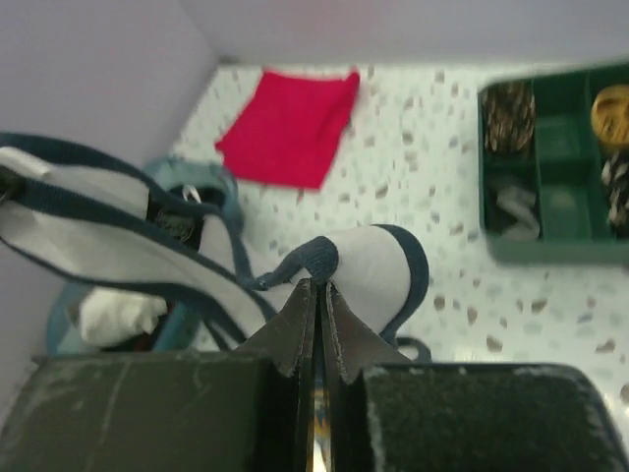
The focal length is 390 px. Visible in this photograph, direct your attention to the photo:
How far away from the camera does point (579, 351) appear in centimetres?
40.2

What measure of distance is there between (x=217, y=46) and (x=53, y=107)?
38.7 centimetres

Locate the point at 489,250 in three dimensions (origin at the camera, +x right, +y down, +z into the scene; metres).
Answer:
(0.203, 0.010, 0.466)

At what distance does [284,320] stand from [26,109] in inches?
28.51

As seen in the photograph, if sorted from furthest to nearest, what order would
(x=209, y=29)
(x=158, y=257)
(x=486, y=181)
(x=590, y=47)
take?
(x=209, y=29) → (x=590, y=47) → (x=486, y=181) → (x=158, y=257)

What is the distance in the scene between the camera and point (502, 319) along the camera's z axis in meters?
0.441

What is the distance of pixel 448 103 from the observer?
583mm

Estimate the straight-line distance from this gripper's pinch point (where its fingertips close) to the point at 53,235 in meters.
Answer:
0.159

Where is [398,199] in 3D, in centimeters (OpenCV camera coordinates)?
(10.8, -6.1, 54.8)

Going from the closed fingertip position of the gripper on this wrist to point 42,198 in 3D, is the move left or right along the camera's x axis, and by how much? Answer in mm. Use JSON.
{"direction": "left", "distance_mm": 142}

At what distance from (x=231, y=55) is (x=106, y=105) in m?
0.302

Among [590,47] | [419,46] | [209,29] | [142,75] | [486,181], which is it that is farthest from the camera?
[209,29]

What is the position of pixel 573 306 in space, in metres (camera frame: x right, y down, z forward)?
(0.276, 0.071, 0.421)

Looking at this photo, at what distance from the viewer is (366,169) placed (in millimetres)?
587

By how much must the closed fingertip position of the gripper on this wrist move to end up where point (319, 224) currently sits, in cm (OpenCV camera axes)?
(-0.2, -4.4, 42.8)

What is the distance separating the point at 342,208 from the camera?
0.575 metres

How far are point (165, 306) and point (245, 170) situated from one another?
0.260 metres

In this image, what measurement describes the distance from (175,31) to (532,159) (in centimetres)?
75.0

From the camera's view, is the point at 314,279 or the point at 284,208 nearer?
the point at 314,279

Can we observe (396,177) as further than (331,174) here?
No

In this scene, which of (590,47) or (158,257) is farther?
(590,47)

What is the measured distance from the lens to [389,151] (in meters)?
0.586

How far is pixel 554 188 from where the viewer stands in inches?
18.70

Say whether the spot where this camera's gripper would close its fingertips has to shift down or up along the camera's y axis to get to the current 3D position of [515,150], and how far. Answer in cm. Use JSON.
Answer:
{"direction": "up", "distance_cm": 12.4}

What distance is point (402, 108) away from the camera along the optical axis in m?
0.609

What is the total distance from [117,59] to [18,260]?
40.1cm

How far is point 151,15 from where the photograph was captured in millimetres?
756
